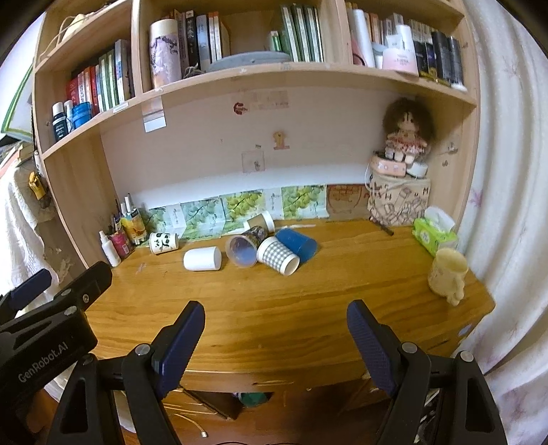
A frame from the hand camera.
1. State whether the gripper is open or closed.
The gripper is open.
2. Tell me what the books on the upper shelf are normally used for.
Reading
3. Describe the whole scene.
A wooden desk with a curved shelf above it stands between pale curtains, with books and containers lined up on the shelf. Several small objects sit toward the back of the desktop, and a doll with dark hair is on the right. Black gripper parts show at the lower left and along the bottom of the view.
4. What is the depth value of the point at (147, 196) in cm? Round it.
71 centimetres
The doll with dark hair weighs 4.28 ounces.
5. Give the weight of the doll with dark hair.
4.28 ounces
